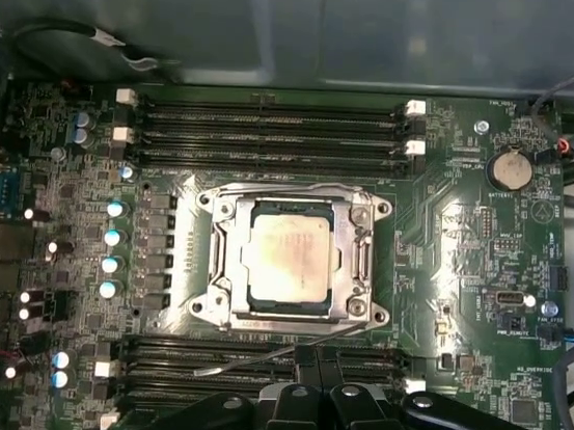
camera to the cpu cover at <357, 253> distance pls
About 0.208 m from the camera.

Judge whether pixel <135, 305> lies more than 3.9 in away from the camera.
yes

